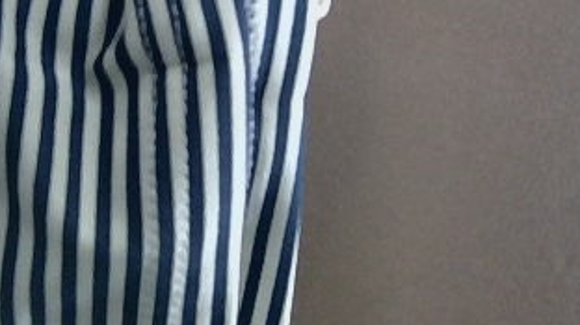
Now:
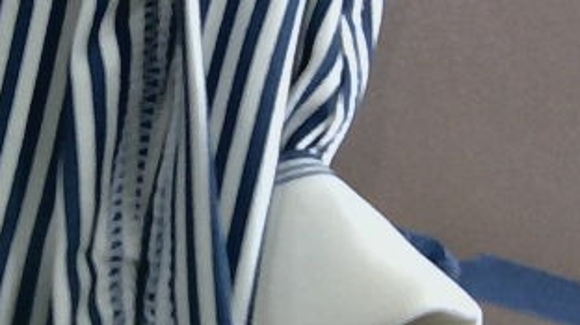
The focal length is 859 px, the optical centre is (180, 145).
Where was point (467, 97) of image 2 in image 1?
out of view
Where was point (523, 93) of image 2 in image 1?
out of view
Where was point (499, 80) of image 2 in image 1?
out of view
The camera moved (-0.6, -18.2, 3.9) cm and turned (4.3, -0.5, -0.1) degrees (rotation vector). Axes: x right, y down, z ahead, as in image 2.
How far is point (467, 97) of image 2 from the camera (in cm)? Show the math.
Match in image 1: out of view, so can't triangulate
Depth ≈ 18.9 cm
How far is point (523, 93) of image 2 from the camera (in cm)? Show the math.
Match in image 1: out of view, so can't triangulate
Depth ≈ 19.2 cm
